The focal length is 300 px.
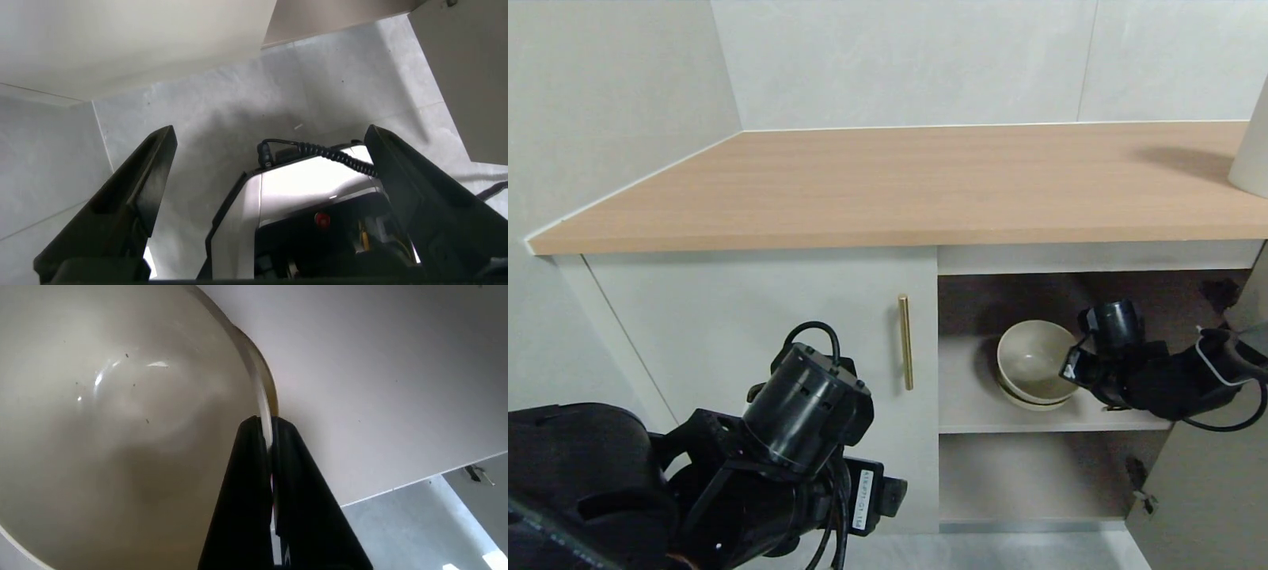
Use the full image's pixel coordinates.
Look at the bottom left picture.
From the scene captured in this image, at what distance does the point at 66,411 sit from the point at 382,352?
0.190 meters

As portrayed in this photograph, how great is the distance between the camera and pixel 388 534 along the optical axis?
533 mm

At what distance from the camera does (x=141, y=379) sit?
17.7 cm

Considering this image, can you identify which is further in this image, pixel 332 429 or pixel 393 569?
pixel 393 569

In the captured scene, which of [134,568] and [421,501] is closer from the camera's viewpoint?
[134,568]

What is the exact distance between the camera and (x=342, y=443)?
173mm

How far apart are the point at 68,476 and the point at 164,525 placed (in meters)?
0.065

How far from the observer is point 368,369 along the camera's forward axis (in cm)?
17.5

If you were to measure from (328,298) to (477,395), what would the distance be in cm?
10.1

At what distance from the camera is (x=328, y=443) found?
0.175 m

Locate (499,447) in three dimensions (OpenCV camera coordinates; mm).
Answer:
(125, 10, 154)

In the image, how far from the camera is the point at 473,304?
6.53 inches

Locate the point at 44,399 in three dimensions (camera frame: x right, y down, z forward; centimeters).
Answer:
(-12.1, -1.6, 16.6)

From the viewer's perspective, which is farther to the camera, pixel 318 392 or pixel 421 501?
pixel 421 501

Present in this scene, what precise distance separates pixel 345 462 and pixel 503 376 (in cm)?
9.1

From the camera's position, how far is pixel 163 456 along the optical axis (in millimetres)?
180

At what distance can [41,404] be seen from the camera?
165 millimetres
